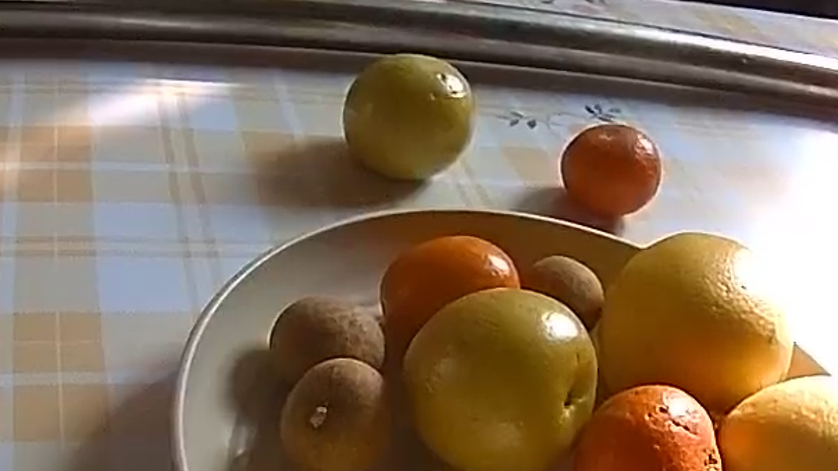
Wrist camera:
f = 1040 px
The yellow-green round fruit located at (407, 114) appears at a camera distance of 35.3 centimetres.
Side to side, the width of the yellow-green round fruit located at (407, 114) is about 4.5 centimetres.
